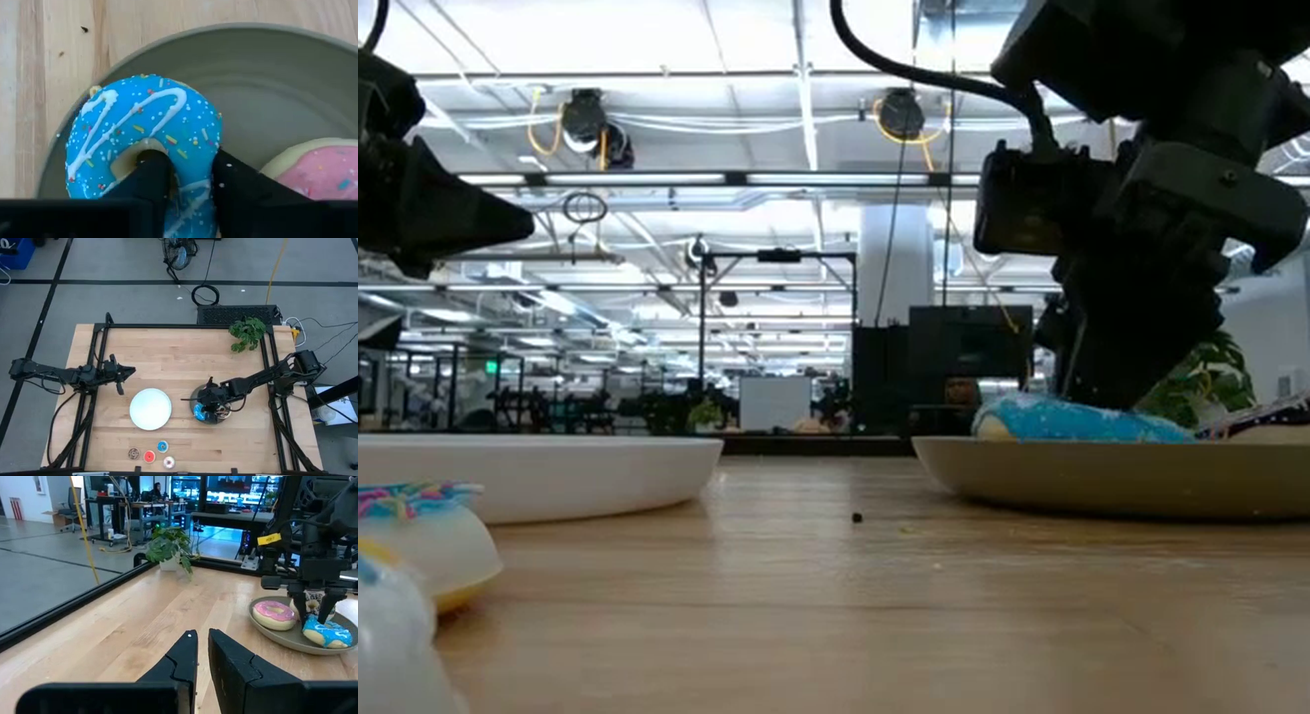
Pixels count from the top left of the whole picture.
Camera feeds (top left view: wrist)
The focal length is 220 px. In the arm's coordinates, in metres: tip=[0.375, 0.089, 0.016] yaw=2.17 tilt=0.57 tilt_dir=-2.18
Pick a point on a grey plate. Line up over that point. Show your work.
Grey plate: pixel (275, 79)
Where the gripper would land: (186, 152)
Offset right in the picture ≈ 0.045 m
Offset up in the picture ≈ 0.037 m
Picture right, in the arm's axes = (cos(yaw), sin(yaw)) = (cos(2.17), sin(2.17)) = (-0.564, 0.826)
Picture up, in the arm's axes = (-sin(yaw), cos(yaw)) = (-0.826, -0.564)
Move = offset right · picture right + offset up · picture up = 0.045 · (-0.564, 0.826) + 0.037 · (-0.826, -0.564) = (-0.056, 0.016) m
New position = tip + move = (0.375, 0.089) + (-0.056, 0.016) = (0.319, 0.105) m
Length of the move = √((-0.056)² + 0.016²) = 0.058 m
Lined up before moving (within 0.02 m)? 0.058 ≥ 0.02, so no
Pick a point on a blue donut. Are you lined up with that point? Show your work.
Blue donut: pixel (142, 135)
Where the gripper would land: (186, 152)
Offset right in the picture ≈ -0.014 m
Offset up in the picture ≈ 0.007 m
Picture right, in the arm's axes = (cos(yaw), sin(yaw)) = (cos(2.17), sin(2.17)) = (-0.564, 0.826)
Picture up, in the arm's axes = (-sin(yaw), cos(yaw)) = (-0.826, -0.564)
Move = offset right · picture right + offset up · picture up = -0.014 · (-0.564, 0.826) + 0.007 · (-0.826, -0.564) = (0.002, -0.016) m
New position = tip + move = (0.375, 0.089) + (0.002, -0.016) = (0.377, 0.073) m
Length of the move = √(0.002² + (-0.016)²) = 0.016 m
Lined up (within 0.02 m)? 0.016 < 0.02, so yes
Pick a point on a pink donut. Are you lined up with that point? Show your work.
Pink donut: pixel (331, 172)
Where the gripper would land: (186, 152)
Offset right in the picture ≈ 0.057 m
Offset up in the picture ≈ -0.006 m
Picture right, in the arm's axes = (cos(yaw), sin(yaw)) = (cos(2.17), sin(2.17)) = (-0.564, 0.826)
Picture up, in the arm's axes = (-sin(yaw), cos(yaw)) = (-0.826, -0.564)
Move = offset right · picture right + offset up · picture up = 0.057 · (-0.564, 0.826) + (-0.006) · (-0.826, -0.564) = (-0.027, 0.050) m
New position = tip + move = (0.375, 0.089) + (-0.027, 0.050) = (0.348, 0.139) m
Length of the move = √((-0.027)² + 0.050²) = 0.057 m
Lined up (within 0.02 m)? 0.057 ≥ 0.02, so no
